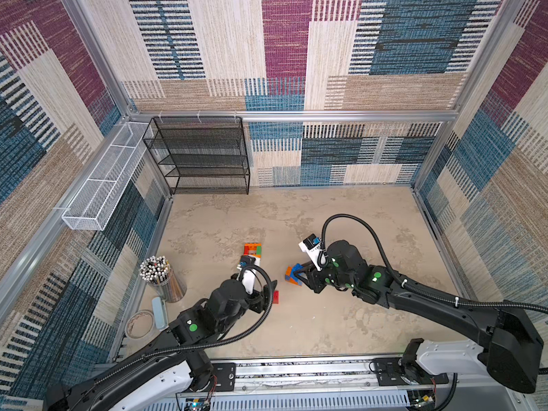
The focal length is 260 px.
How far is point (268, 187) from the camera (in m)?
1.27
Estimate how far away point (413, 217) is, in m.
1.13
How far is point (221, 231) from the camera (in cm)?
108.9
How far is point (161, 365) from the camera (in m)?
0.49
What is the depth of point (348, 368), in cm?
77.1
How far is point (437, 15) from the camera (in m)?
0.75
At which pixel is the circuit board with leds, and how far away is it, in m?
(420, 399), 0.723 m
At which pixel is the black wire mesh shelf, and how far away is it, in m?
(196, 155), 1.120 m
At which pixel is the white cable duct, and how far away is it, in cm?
(234, 400), 72.0 cm
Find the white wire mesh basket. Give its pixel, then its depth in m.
(92, 208), 0.716 m
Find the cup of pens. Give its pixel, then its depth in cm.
(158, 271), 76.6 cm
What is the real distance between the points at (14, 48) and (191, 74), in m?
0.42
